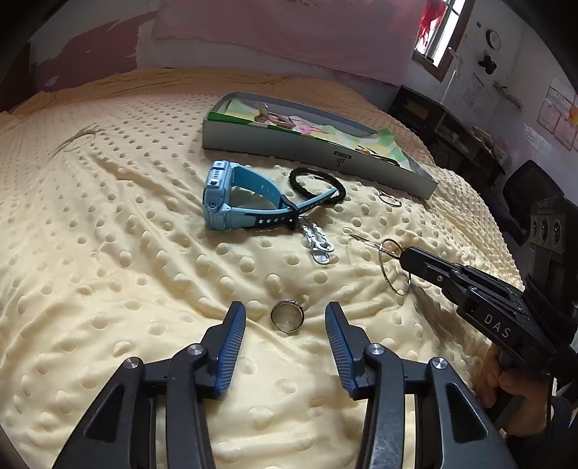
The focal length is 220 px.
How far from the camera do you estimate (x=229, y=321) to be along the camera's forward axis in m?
0.097

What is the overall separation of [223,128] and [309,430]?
260 millimetres

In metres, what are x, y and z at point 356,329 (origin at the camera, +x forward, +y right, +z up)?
(0.091, 0.031, -0.034)

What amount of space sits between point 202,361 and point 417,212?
267mm

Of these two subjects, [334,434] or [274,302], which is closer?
[334,434]

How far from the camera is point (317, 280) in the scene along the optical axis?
5.57 inches

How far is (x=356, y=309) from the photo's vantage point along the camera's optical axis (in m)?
0.134

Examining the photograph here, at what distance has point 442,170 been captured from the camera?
1.517 feet

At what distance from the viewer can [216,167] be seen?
0.151 meters

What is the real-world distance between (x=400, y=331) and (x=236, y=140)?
0.779 ft

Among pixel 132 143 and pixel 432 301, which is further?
pixel 132 143

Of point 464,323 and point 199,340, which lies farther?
point 464,323

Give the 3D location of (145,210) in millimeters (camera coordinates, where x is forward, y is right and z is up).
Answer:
(146, -109, 32)

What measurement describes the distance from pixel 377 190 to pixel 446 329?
0.567 feet

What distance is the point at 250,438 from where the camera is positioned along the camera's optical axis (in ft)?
0.208

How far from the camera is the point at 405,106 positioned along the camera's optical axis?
0.946m

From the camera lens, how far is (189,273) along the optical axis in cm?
13.0
